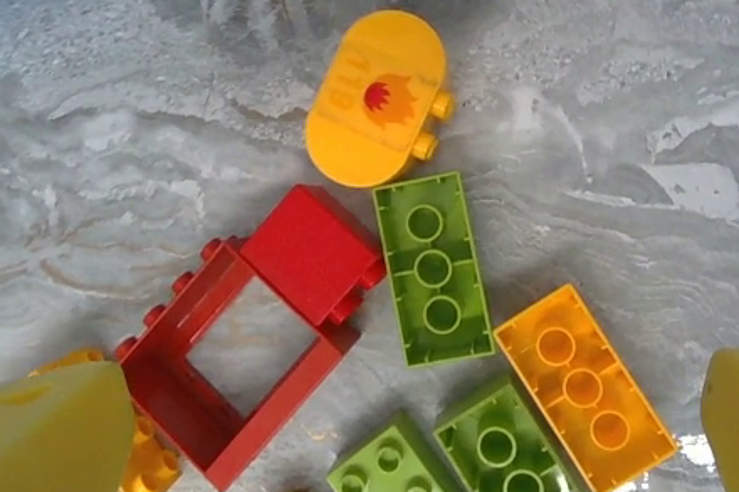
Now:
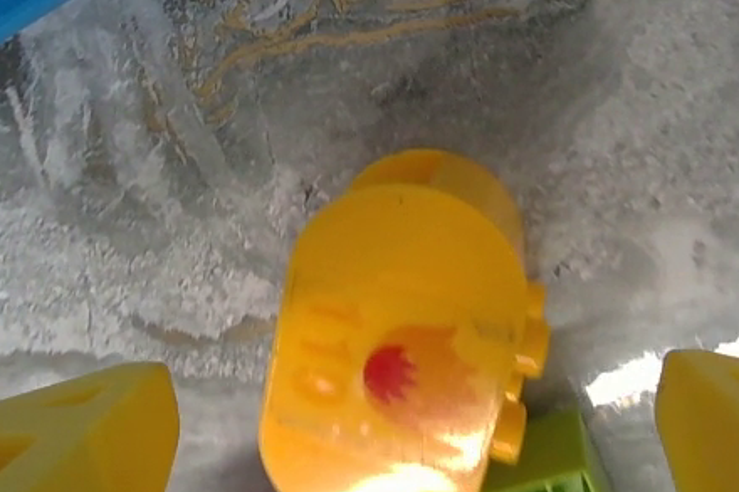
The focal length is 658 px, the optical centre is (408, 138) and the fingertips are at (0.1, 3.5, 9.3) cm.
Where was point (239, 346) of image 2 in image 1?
[287, 124]
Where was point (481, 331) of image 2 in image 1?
[422, 81]
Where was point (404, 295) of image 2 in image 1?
[390, 59]
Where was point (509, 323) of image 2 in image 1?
[435, 79]
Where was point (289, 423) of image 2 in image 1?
[324, 116]
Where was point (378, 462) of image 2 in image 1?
[362, 139]
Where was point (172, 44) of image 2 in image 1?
out of view
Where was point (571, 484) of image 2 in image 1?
[449, 179]
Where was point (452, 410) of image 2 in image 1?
[401, 119]
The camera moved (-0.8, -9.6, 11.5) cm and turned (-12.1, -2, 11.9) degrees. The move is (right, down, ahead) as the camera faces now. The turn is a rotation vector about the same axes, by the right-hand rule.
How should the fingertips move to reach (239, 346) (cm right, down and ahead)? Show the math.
Same point in image 1: (287, 124)
Lens distortion: small
Without the rotation = (287, 124) rotated by (12.1, 2, -11.9) degrees = (293, 7)
Disparity in y = 7 − 346 = -339 px
Pixels from centre = 7 − 138 = -131 px
Depth = (focal length × move down − pixels from centre × move ahead) ÷ disparity = (658 × (-9.6) − (-131) × 11.5) ÷ (-339) = (-6316.8 − (-1506.5)) ÷ (-339) = -4810.3 ÷ (-339) = 14.2 cm
Right of the camera = (x − centre x) × depth ÷ focal length = (239 − 408) × 14.2 ÷ 658 = -3.6 cm
Down from the camera = (y − centre y) × depth ÷ focal length = (346 − 138) × 14.2 ÷ 658 = 4.5 cm
From the fingertips = (right, down, depth) − fingertips = (-3.6, 4.5, 14.2) − (0.1, 3.5, 9.3) = (-3.7, 1.0, 4.9) cm
Would closing now pinch that exact spot? no
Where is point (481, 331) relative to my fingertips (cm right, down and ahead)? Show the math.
Same point in image 1: (422, 81)
Lens distortion: small
Without the rotation = (422, 81) rotated by (12.1, 2, -11.9) degrees = (419, -67)
Disparity in y = -67 − 331 = -398 px
Pixels from centre = -67 − 138 = -205 px
Depth = (focal length × move down − pixels from centre × move ahead) ÷ disparity = (658 × (-9.6) − (-205) × 11.5) ÷ (-398) = (-6316.8 − (-2357.5)) ÷ (-398) = -3959.3 ÷ (-398) = 9.9 cm
Right of the camera = (x − centre x) × depth ÷ focal length = (481 − 408) × 9.9 ÷ 658 = 1.1 cm
Down from the camera = (y − centre y) × depth ÷ focal length = (331 − 138) × 9.9 ÷ 658 = 2.9 cm
From the fingertips = (right, down, depth) − fingertips = (1.1, 2.9, 9.9) − (0.1, 3.5, 9.3) = (1.0, -0.6, 0.6) cm
Would closing now pinch that exact spot? maybe
